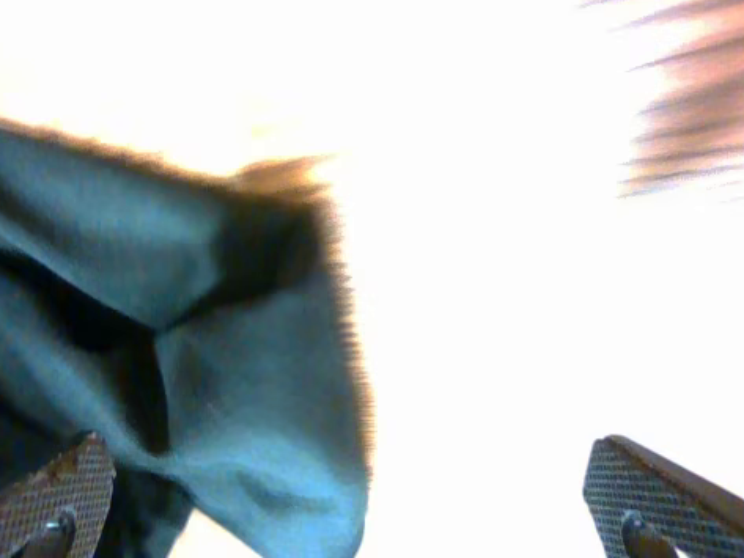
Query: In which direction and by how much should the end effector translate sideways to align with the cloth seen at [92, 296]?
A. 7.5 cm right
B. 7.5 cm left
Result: B
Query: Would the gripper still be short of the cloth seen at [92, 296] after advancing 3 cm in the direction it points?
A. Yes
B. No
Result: A
